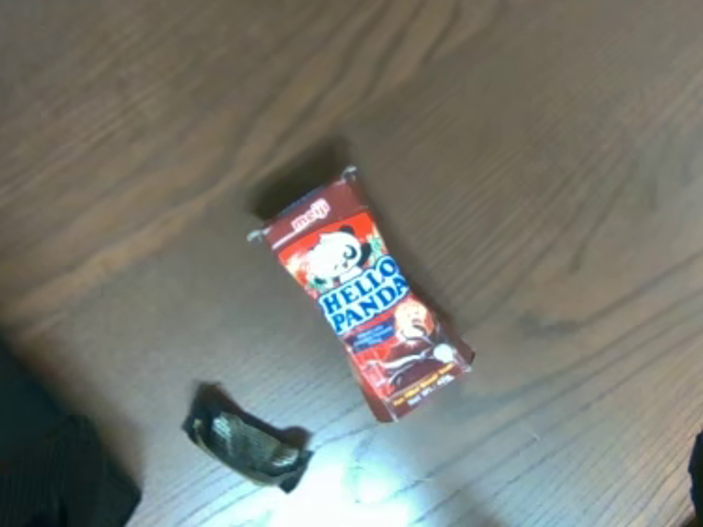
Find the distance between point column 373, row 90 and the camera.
I'd say 40.7 cm.
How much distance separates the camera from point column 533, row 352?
Around 42.0 cm.
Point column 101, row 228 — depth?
That's 39.7 cm.
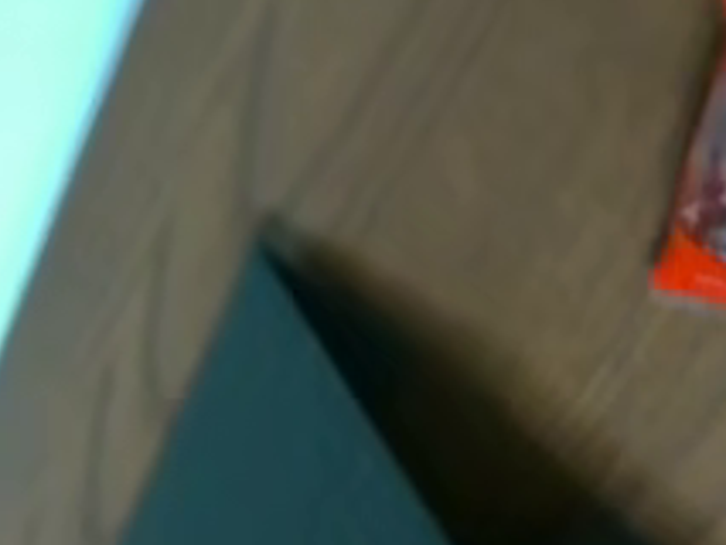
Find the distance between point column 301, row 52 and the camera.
I'd say 44.6 cm.
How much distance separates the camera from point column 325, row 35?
Around 43.7 cm.
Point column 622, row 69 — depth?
That's 36.6 cm.
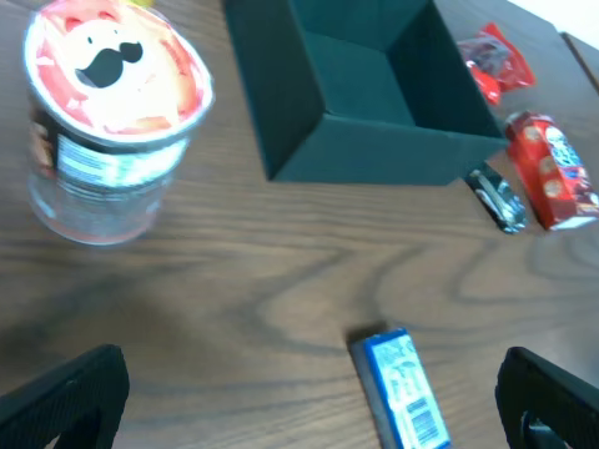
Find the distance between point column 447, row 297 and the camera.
I'd say 34.2 cm.
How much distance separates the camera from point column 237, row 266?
Around 25.9 cm.
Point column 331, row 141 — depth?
That's 26.7 cm.
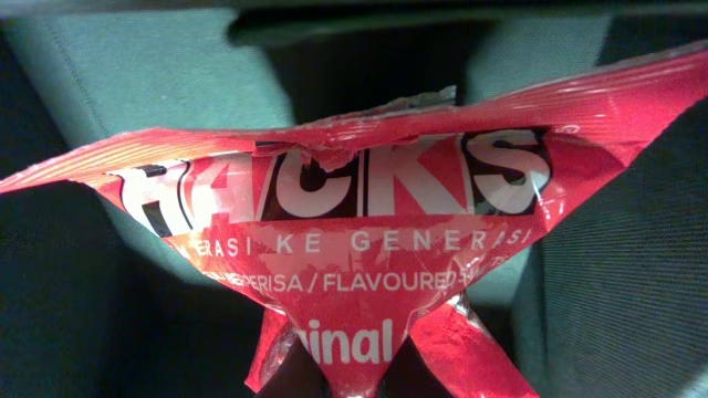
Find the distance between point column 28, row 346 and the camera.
I'd say 12.8 cm.
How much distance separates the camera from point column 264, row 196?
Around 7.4 cm.
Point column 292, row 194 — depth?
That's 7.4 cm.
